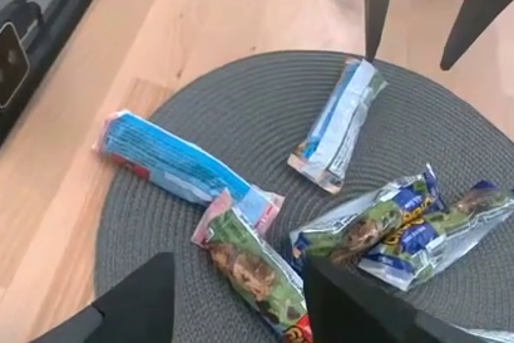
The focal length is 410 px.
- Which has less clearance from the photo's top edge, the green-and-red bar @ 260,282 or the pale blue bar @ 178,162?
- the pale blue bar
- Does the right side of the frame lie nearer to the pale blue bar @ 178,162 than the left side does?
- no
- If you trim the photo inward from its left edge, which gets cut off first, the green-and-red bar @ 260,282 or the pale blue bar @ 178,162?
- the pale blue bar
